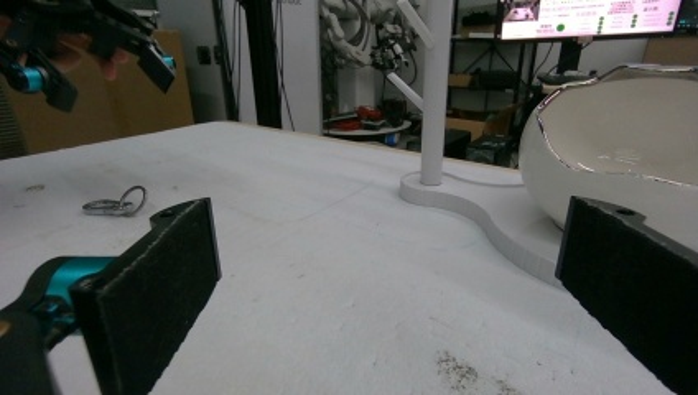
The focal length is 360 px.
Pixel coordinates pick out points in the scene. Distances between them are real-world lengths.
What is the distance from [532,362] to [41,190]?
1.560 ft

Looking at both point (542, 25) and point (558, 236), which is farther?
point (542, 25)

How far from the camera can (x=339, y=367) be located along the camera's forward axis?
161 millimetres

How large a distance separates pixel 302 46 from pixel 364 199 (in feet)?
7.878

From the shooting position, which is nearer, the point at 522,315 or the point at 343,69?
the point at 522,315

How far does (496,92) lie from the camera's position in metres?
2.810

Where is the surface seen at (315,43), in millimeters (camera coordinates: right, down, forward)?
(-239, -1097, 2553)

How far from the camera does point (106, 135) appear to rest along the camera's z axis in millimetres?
1717

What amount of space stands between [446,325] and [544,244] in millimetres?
94

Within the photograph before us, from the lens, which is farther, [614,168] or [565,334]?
[614,168]

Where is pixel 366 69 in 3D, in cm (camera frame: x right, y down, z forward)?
(15.1, -109.7, 308.7)

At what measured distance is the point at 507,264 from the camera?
23.3cm

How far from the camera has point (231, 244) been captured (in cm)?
26.6

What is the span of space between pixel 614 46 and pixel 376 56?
163.3 cm

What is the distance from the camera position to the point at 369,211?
313 mm

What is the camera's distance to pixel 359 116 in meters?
3.039

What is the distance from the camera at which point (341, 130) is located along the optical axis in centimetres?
297.4

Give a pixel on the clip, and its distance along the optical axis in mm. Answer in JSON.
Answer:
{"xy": [116, 203], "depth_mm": 334}
